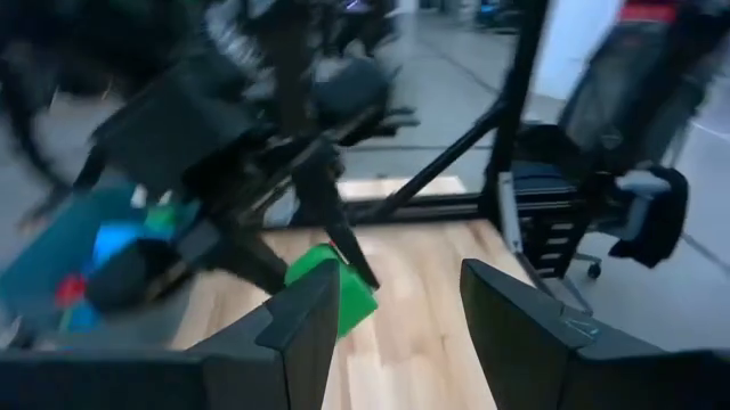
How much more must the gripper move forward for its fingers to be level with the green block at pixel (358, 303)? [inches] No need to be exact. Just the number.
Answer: 2
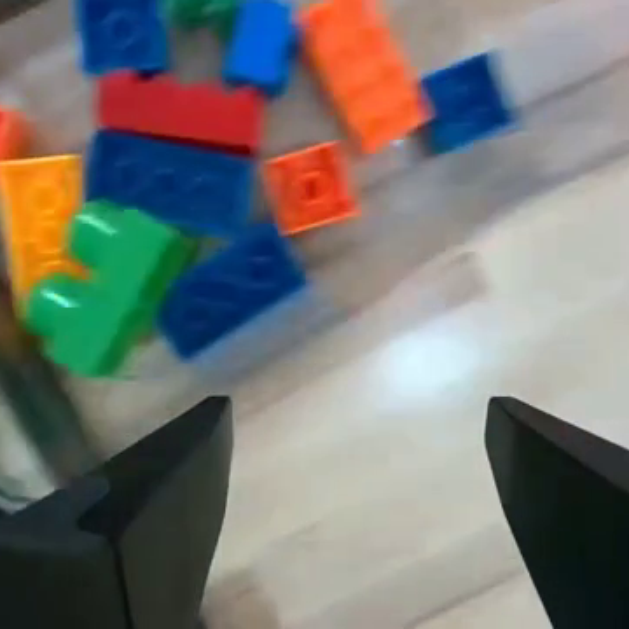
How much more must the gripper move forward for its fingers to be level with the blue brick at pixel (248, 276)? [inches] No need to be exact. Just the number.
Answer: 5
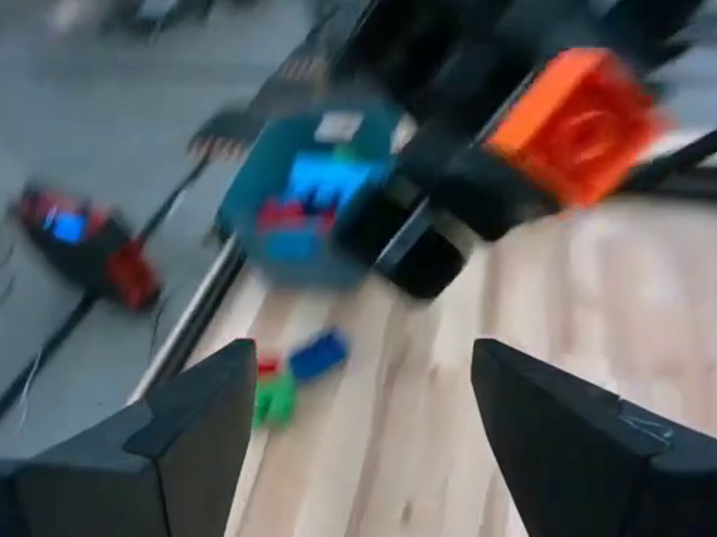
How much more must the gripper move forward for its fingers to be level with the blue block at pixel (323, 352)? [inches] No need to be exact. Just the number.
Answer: 15
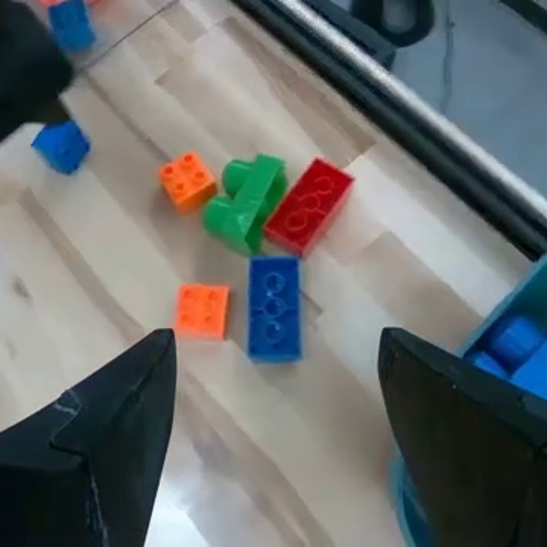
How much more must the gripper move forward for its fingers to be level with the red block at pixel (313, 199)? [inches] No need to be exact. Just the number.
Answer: 9
